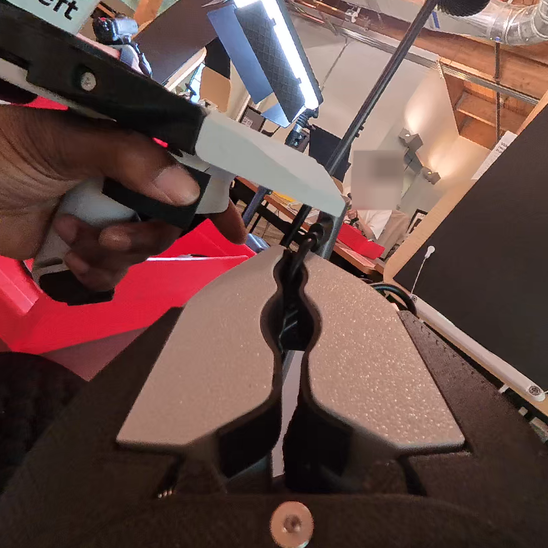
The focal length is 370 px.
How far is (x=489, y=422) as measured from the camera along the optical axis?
0.218 feet

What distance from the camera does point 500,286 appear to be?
0.508m

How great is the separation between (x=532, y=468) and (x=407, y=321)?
39mm

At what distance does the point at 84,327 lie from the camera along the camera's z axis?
1.028 ft

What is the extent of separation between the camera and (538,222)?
20.26 inches

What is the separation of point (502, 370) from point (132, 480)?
53.2 cm

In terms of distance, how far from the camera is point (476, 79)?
13.920 feet

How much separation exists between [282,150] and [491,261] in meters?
0.510

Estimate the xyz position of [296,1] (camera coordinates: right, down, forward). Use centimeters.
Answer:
(31.0, -355.3, 473.4)

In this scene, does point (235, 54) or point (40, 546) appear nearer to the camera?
point (40, 546)

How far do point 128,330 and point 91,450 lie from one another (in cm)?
33.9

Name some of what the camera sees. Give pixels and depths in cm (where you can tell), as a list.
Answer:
- thin black cable (304, 244)
- light panel (266, 51): 73.7 cm

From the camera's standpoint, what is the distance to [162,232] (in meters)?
0.166

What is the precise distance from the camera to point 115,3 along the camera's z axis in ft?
14.213

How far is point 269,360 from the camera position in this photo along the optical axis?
0.081 meters

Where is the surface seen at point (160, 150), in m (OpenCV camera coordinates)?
(-0.038, -0.042, 0.126)
